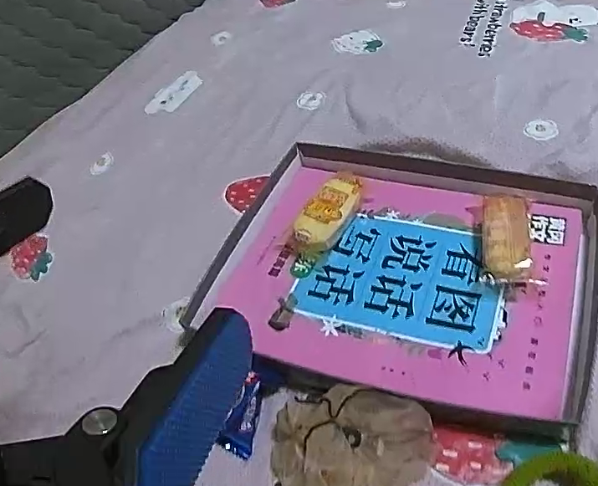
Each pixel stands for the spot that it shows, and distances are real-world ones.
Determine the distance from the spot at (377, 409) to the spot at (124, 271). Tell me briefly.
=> Around 28.9 cm.
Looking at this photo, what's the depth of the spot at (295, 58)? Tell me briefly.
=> 68.3 cm or so.
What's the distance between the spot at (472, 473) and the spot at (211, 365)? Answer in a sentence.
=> They're about 26.4 cm apart.
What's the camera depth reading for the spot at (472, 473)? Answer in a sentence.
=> It's roughly 30.2 cm from the lens.
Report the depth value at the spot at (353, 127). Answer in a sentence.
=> I'd estimate 55.5 cm.
